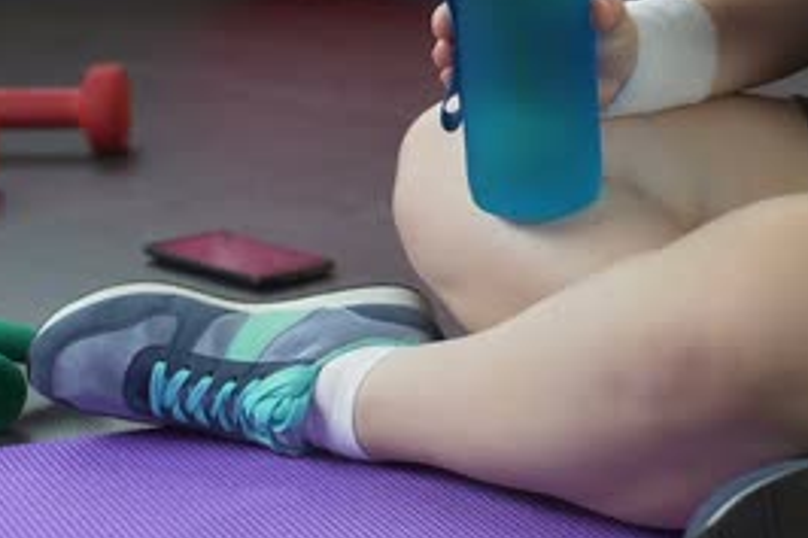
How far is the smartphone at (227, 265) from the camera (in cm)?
166.5
